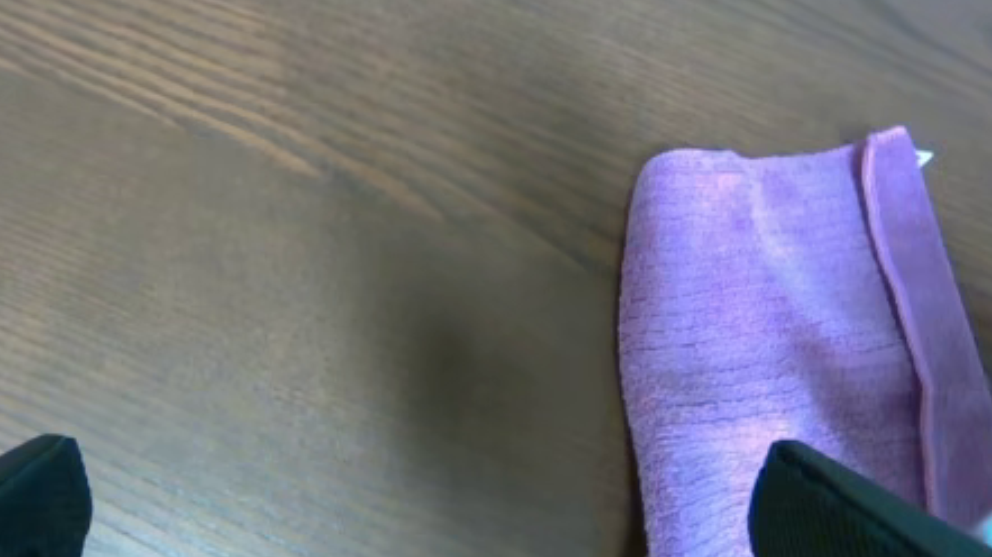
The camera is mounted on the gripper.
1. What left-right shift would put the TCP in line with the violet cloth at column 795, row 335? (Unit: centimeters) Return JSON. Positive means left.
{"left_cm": -18.6}
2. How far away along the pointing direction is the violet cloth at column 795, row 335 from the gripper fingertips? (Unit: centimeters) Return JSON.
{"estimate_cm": 22.2}
